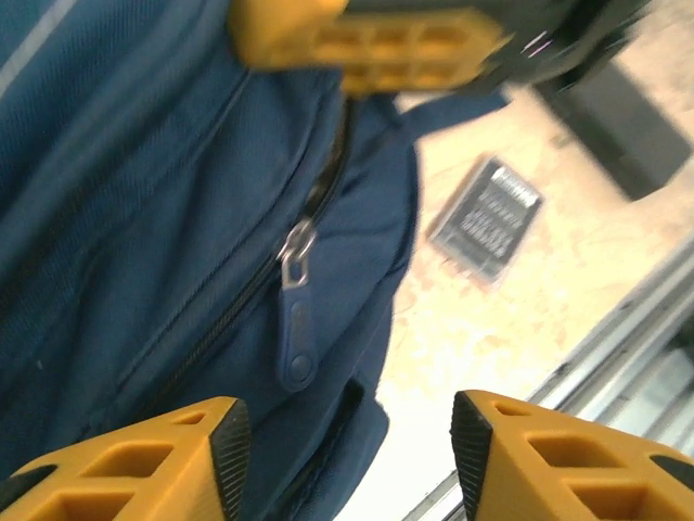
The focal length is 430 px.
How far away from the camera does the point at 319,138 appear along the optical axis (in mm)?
117

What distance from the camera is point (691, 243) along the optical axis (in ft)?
1.137

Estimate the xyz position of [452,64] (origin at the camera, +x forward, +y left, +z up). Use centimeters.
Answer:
(10.7, -2.8, 5.0)

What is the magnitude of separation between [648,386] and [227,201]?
1.056 ft

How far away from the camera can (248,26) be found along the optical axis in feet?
0.300

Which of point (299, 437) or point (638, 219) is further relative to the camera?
point (638, 219)

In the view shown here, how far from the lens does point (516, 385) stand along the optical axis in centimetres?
26.7

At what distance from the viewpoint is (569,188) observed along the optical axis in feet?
1.079

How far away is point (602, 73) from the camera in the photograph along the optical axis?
34.4 centimetres

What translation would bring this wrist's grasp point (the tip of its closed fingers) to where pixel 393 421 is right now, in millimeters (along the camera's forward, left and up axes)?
(147, -26, -56)

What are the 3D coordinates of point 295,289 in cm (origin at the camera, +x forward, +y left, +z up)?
(12.2, 1.4, -0.8)

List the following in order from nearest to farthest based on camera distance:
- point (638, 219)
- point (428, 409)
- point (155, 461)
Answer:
1. point (155, 461)
2. point (428, 409)
3. point (638, 219)

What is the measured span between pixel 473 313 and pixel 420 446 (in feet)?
0.291

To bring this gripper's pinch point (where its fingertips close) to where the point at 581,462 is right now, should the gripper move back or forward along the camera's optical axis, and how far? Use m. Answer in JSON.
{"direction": "back", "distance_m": 0.023}

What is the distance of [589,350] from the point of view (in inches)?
11.43

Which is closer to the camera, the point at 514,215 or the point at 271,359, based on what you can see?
the point at 271,359

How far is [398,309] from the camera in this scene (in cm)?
26.0

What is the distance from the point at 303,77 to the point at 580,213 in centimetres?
28.6

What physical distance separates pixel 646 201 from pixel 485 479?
36.5cm

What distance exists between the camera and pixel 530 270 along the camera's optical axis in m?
0.296

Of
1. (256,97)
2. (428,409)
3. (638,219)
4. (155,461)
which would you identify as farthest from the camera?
(638,219)

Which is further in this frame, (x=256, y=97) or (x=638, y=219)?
(x=638, y=219)

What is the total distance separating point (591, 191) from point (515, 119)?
0.271ft

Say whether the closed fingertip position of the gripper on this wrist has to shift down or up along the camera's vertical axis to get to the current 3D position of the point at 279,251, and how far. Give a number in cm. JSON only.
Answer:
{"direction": "up", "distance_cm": 3.7}

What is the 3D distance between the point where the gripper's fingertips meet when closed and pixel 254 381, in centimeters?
4.1

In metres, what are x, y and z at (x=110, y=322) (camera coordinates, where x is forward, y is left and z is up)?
(0.107, 0.059, -0.016)

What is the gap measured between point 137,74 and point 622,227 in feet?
1.175
